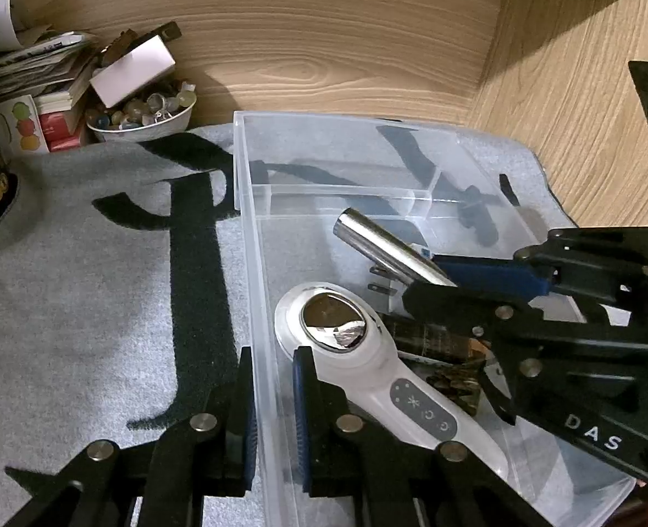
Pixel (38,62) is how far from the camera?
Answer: 0.145 m.
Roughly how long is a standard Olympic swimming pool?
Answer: 50 metres
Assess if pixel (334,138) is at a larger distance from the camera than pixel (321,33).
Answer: No.
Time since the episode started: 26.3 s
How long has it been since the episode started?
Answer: It has been 26.3 seconds since the episode started.
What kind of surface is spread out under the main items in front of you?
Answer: Grey fabric with black markings
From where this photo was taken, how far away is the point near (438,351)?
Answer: 0.176 m.
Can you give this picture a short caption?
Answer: Black robot grippers reach around a clear plastic bin holding a white handheld device and a few other items.
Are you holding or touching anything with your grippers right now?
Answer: I can't tell for sure, but the black jaws are at the clear bin and close to the items in it, with no clear grip on anything visible.
